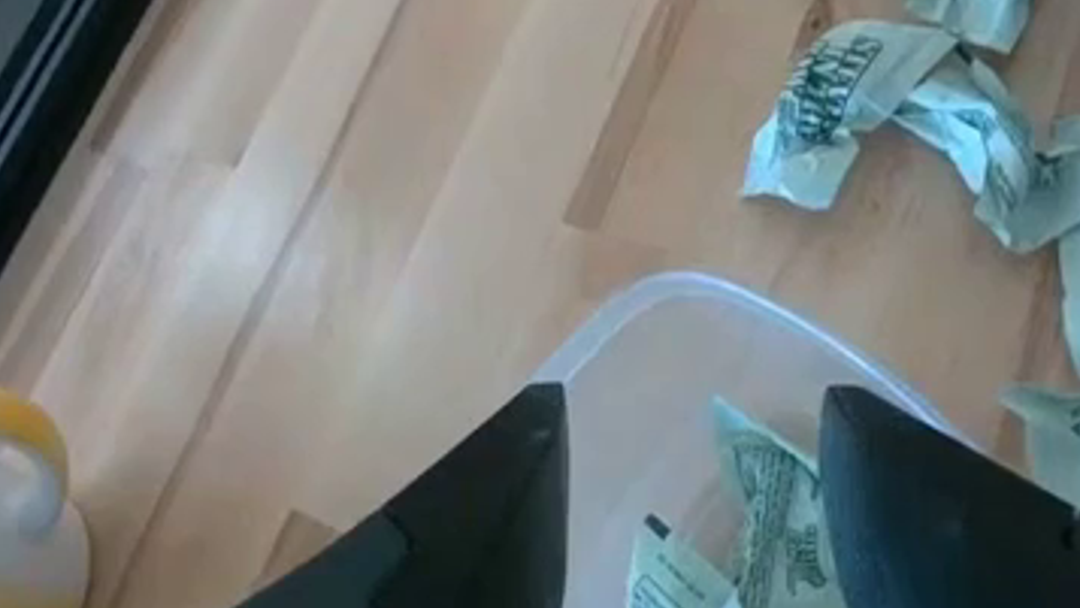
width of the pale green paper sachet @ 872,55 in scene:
2.2 centimetres
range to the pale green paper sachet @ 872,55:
21.8 centimetres
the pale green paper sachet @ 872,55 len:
4.8 centimetres
